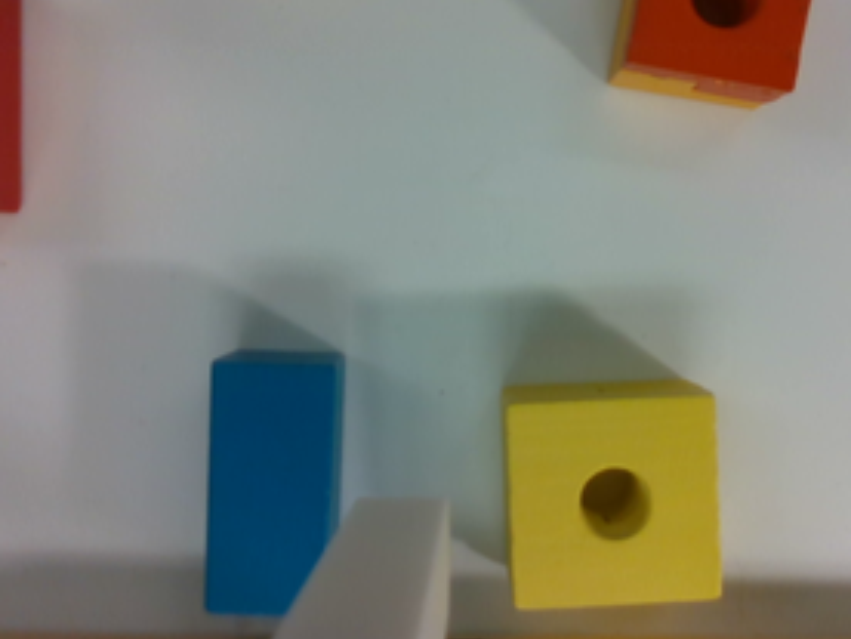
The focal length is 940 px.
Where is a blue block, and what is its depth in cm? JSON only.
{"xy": [275, 446], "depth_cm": 22.3}
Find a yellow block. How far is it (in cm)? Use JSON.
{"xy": [612, 461], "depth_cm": 22.3}
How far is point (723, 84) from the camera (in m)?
0.228
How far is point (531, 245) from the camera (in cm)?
25.2
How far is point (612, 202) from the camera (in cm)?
25.2
